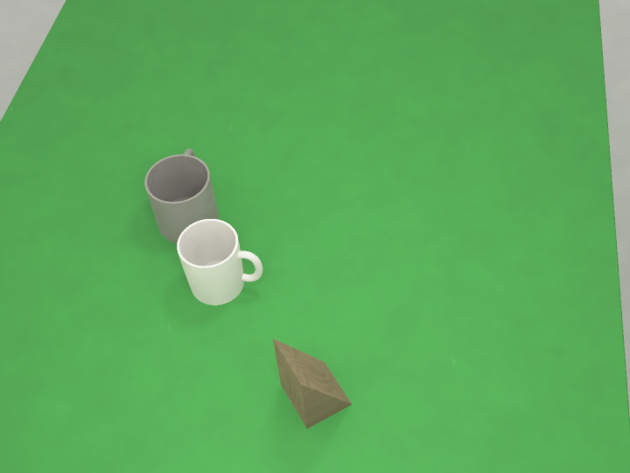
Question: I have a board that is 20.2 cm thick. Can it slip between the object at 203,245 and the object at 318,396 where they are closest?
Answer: no

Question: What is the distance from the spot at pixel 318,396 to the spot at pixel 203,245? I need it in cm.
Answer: 28.7

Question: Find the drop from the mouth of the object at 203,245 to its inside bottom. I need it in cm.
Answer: 8.6

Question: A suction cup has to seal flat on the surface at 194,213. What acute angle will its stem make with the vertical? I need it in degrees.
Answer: 90

